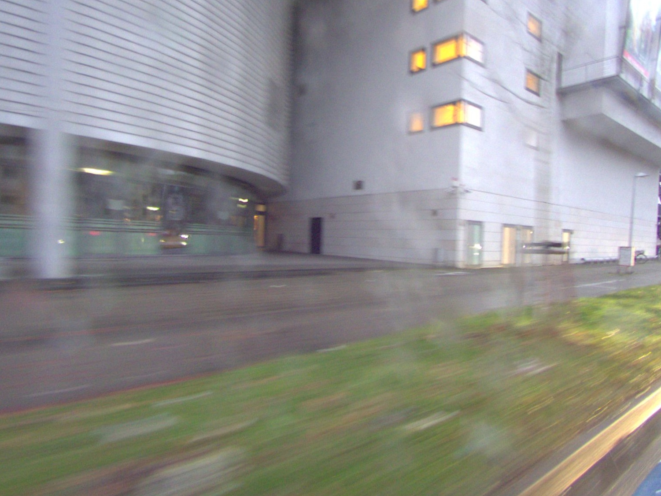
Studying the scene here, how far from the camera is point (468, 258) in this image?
2032cm

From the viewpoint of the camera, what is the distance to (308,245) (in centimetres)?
2812

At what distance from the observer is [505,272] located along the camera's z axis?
694 inches

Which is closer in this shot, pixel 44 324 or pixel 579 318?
pixel 44 324

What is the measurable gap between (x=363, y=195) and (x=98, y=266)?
15365mm

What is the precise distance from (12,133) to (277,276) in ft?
26.0

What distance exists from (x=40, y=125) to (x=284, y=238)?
21.0 metres

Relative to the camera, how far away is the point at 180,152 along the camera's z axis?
13.7 meters

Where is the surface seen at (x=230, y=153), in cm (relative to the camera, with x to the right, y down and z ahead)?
(-361, -330, 1572)

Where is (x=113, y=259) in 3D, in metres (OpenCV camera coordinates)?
(-6.72, 0.35, 13.42)

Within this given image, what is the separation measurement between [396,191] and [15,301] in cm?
1792

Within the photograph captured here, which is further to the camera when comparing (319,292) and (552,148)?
(552,148)

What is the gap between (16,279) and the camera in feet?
29.4

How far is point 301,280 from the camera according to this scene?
475 inches

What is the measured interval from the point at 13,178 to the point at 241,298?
26.6 feet

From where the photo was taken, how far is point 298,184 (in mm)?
29034

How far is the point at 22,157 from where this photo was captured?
12016 millimetres

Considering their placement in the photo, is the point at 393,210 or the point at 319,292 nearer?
the point at 319,292

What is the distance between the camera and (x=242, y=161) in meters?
16.4

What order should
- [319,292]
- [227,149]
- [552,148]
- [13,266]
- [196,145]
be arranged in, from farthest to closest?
1. [552,148]
2. [227,149]
3. [196,145]
4. [13,266]
5. [319,292]

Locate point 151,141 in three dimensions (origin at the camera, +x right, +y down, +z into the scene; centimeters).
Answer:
(-531, -306, 1290)

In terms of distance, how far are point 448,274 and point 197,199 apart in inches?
679

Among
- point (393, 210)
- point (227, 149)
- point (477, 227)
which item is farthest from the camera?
point (393, 210)
